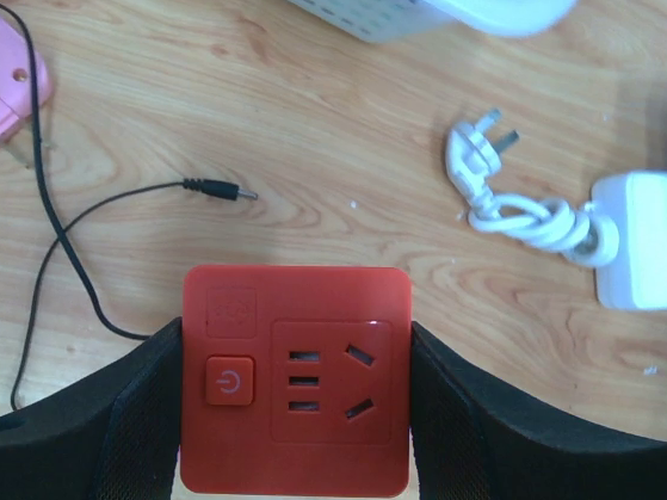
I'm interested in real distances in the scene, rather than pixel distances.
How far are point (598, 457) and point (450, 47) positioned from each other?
0.943 ft

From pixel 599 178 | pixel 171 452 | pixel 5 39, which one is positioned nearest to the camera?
pixel 171 452

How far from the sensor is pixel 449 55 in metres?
0.30

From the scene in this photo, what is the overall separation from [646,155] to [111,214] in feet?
1.08

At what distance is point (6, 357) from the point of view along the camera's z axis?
21.3 cm

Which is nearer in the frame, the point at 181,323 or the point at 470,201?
the point at 181,323

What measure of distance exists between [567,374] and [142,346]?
0.27 m

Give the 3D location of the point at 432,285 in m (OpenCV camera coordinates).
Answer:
(0.054, 0.020, 0.286)

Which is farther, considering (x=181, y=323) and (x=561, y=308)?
(x=561, y=308)

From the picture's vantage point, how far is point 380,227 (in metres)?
0.28

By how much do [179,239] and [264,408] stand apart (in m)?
0.14

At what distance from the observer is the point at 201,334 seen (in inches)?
5.06

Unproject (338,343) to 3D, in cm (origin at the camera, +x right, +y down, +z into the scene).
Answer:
(0.1, 2.3, 12.9)

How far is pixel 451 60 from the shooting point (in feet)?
0.99

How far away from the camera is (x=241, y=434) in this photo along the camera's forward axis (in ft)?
0.41

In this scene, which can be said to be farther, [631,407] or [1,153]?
[631,407]

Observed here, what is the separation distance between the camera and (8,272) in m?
0.22

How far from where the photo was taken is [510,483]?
0.07 meters

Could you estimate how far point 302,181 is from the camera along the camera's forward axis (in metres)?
0.27

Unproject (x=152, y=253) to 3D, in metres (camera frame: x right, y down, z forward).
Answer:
(-0.086, 0.002, 0.238)

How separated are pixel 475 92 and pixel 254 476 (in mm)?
254

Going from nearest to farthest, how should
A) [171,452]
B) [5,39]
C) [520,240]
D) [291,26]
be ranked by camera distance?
[171,452], [5,39], [291,26], [520,240]

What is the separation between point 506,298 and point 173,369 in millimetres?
227
